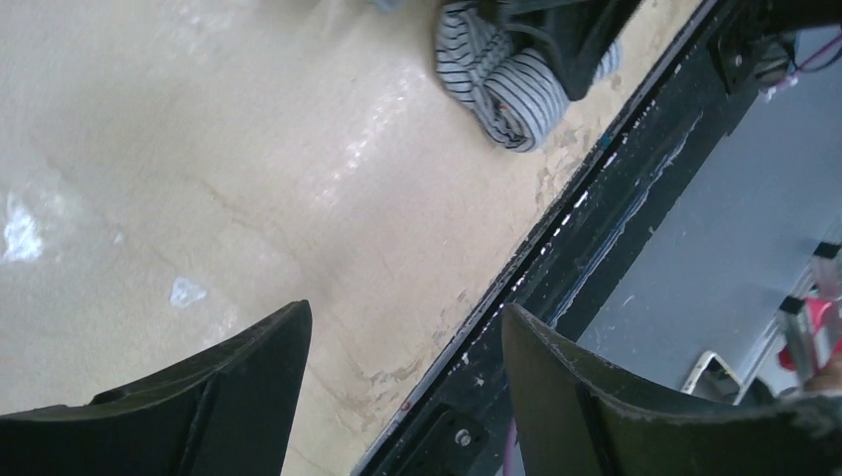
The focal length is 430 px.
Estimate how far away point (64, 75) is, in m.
0.18
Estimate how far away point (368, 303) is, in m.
0.29
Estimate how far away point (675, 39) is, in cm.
38.5
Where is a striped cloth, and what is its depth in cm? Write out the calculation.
Position in the image: (498, 79)
Endpoints: (463, 103), (518, 51)
Size in pixels = sqrt((518 - 463)^2 + (103 - 51)^2) = 76 px
Actual size ≈ 4.6 cm
Depth = focal length * actual size / size in pixels = 430 * 4.6 / 76 = 26.0 cm
